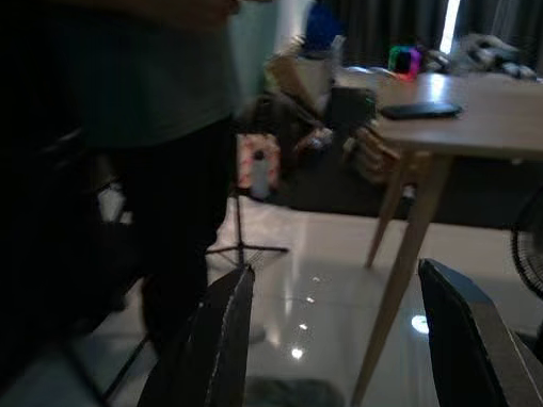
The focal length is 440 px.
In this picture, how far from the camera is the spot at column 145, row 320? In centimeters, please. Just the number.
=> 86.3
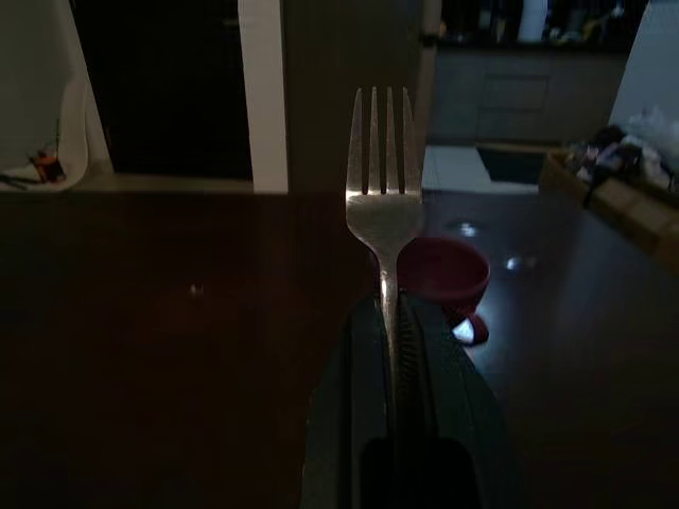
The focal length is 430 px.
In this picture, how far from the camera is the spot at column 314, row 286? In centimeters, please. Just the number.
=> 41.4
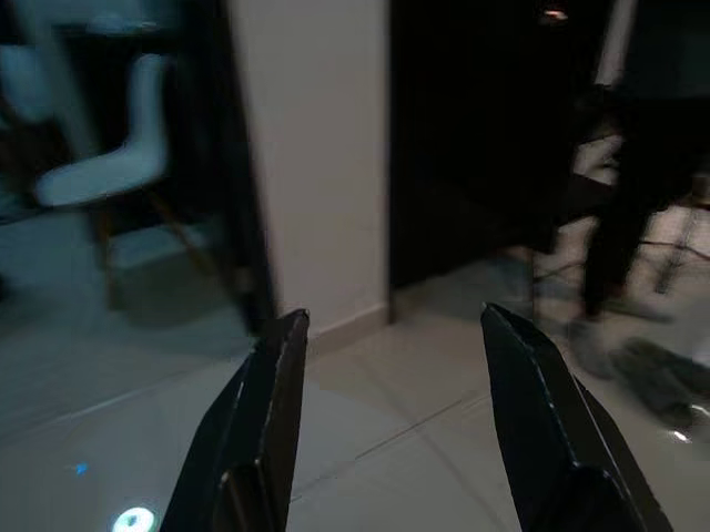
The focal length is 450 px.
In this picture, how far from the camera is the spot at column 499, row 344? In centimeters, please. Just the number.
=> 9.7
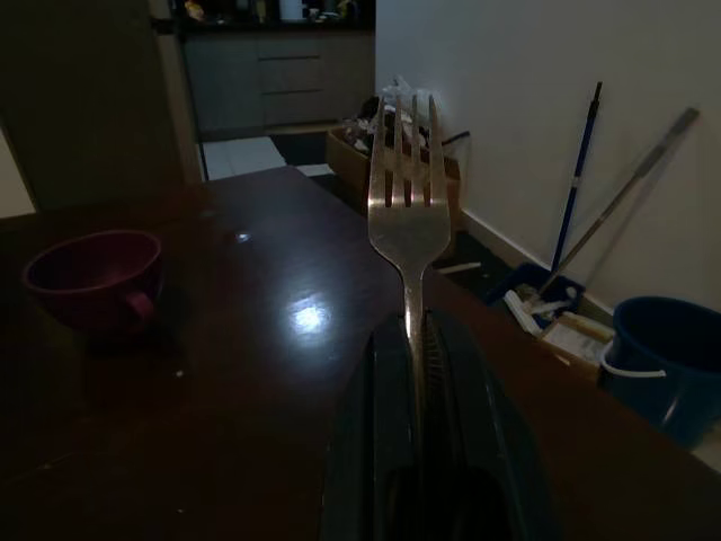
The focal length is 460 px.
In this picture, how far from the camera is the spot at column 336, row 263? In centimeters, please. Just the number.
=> 50.6
